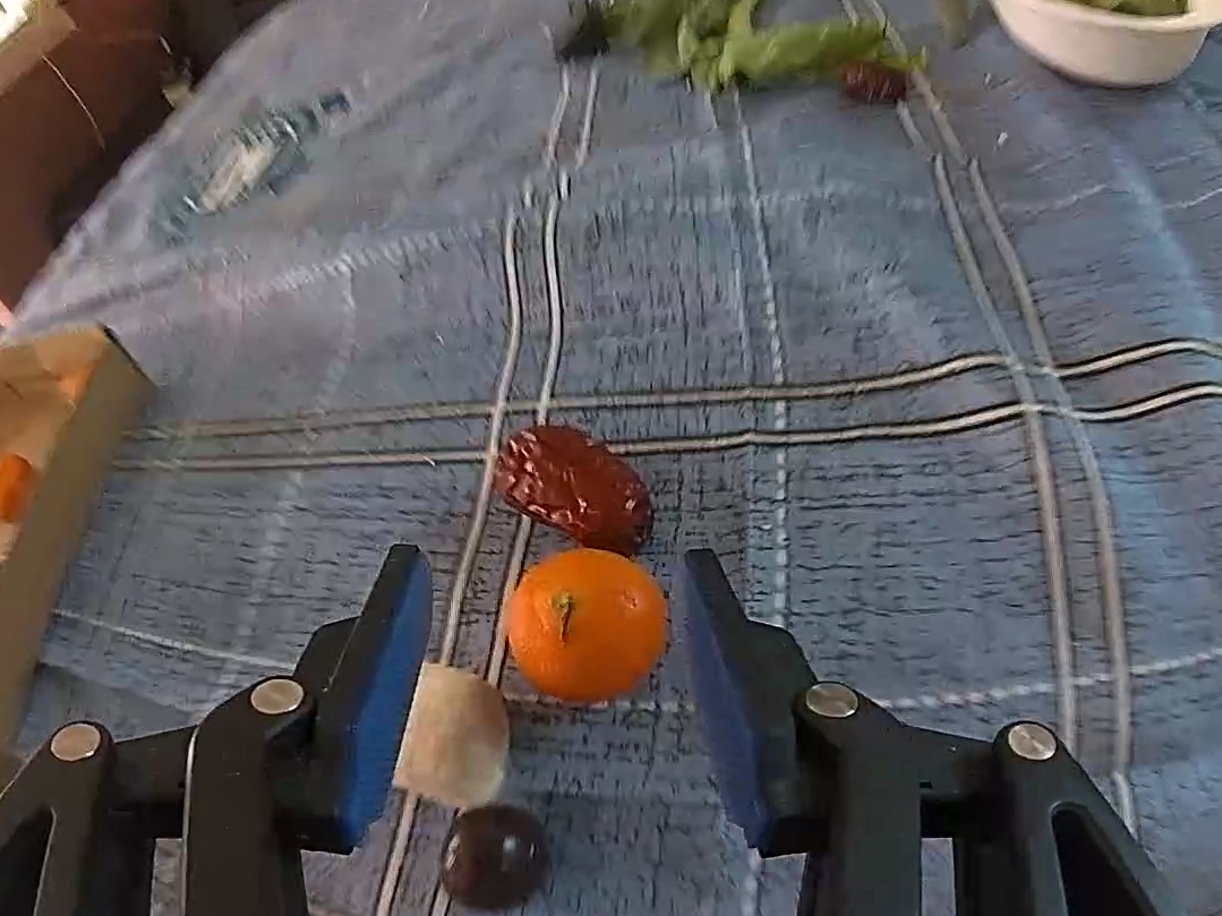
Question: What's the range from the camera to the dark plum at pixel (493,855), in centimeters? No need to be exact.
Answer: Approx. 12cm

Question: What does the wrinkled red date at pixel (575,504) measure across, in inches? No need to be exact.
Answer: Approx. 1in

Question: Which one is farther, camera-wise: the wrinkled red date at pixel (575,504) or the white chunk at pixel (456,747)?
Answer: The wrinkled red date

